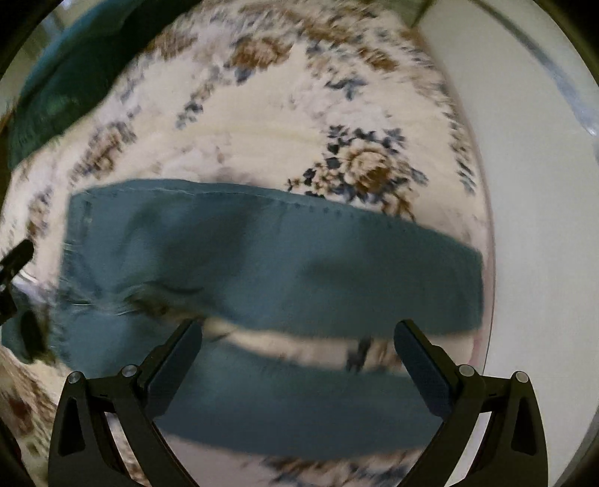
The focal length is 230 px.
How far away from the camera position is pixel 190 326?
0.104 meters

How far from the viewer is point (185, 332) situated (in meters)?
0.100

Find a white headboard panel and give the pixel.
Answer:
(543,224)

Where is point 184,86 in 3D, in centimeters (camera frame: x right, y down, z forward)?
(-27.0, -40.9, 40.3)

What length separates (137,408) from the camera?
0.050 metres

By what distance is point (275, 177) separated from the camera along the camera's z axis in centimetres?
37.3

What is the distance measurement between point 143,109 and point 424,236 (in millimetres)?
690

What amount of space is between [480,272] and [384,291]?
24.6cm

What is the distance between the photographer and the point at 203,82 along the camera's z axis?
404 mm

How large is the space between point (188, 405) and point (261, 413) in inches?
4.90

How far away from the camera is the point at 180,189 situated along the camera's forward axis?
14.22 inches

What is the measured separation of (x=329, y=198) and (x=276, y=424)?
1.260 ft

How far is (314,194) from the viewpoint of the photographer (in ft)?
1.216

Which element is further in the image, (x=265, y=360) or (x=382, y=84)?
(x=382, y=84)

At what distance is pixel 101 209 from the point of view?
1.140 feet

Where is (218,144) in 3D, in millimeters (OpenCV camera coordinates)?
(-144, -205, 379)
